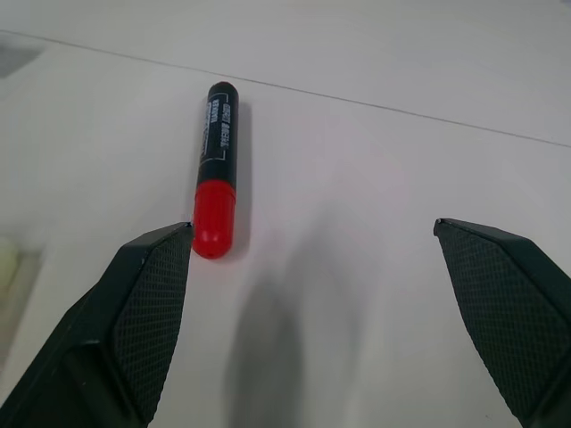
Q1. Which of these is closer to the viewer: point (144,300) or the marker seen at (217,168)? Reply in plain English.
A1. Of point (144,300) and the marker seen at (217,168), the shallower in depth is point (144,300).

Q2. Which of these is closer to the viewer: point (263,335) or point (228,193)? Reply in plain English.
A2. Of point (263,335) and point (228,193), the shallower in depth is point (263,335).

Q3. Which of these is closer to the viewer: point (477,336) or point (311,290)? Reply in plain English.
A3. Of point (477,336) and point (311,290), the shallower in depth is point (477,336).

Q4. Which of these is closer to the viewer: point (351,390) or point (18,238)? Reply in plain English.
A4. Of point (351,390) and point (18,238), the shallower in depth is point (351,390).

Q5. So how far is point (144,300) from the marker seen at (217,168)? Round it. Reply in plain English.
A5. From point (144,300) to the marker seen at (217,168) it is 10 centimeters.

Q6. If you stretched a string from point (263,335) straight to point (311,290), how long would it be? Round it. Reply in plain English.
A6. A straight line from point (263,335) to point (311,290) would be 3 centimeters long.

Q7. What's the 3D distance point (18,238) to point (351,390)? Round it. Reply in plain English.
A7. A straight line from point (18,238) to point (351,390) would be 15 centimeters long.

